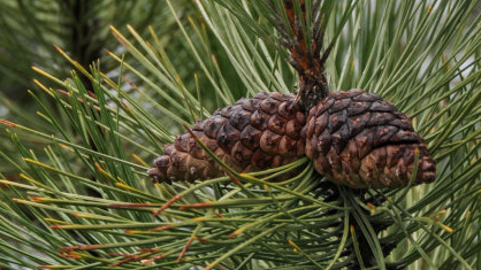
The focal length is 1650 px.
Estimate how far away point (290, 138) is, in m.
0.86
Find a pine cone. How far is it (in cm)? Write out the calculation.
Pixel: (236, 140)
Edge pixels: (149, 171), (303, 116)
Size in the image = sqrt((303 - 149)^2 + (171 - 116)^2) = 164 px
Physical size: about 8.5 cm
Distance from the camera = focal length * physical size / size in the image = 1650 * 8.5 / 164 = 85.5 cm
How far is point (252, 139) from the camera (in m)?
0.85
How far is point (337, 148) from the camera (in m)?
0.82
